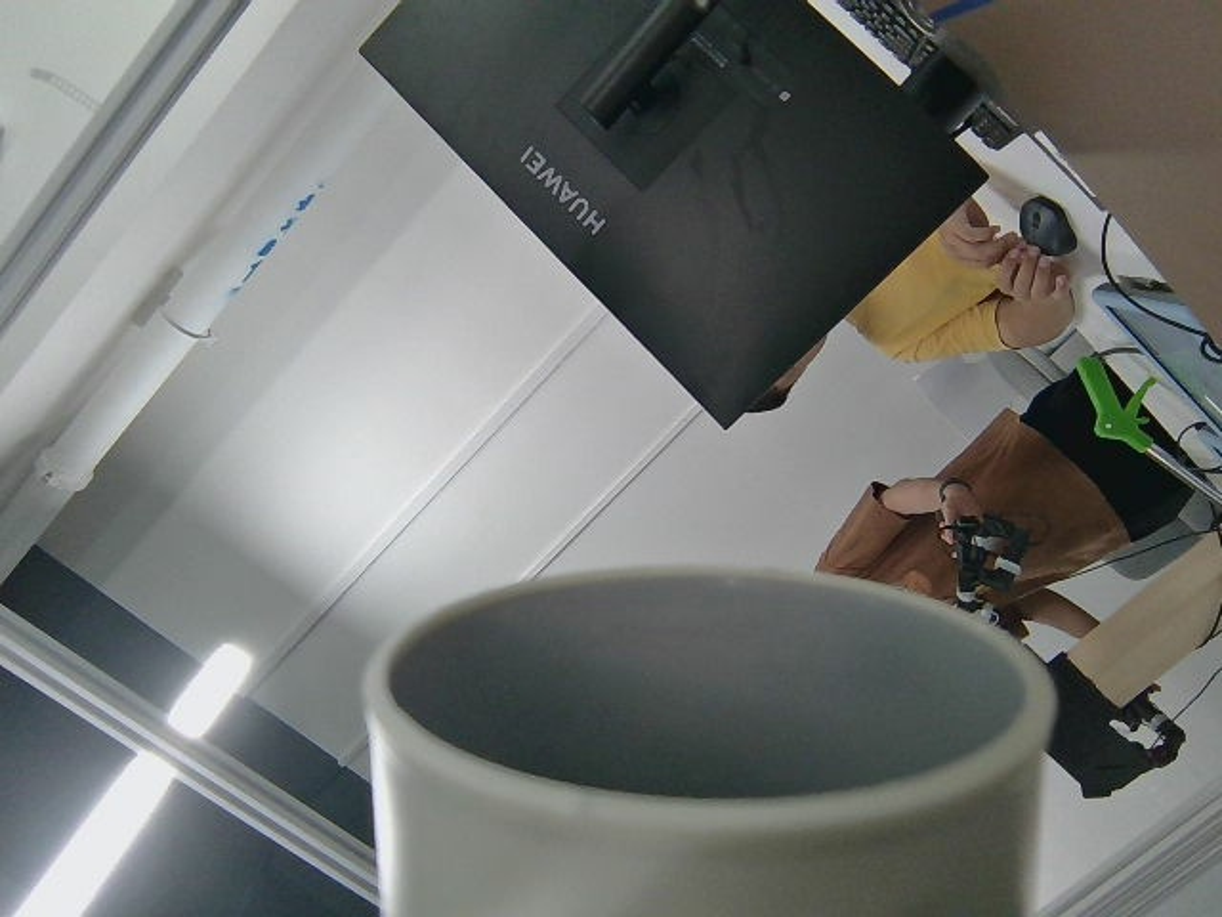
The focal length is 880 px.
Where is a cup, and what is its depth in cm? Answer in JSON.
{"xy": [625, 744], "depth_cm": 14.8}
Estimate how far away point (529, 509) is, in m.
2.84
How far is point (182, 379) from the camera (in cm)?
271.2
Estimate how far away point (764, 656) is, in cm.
14.7
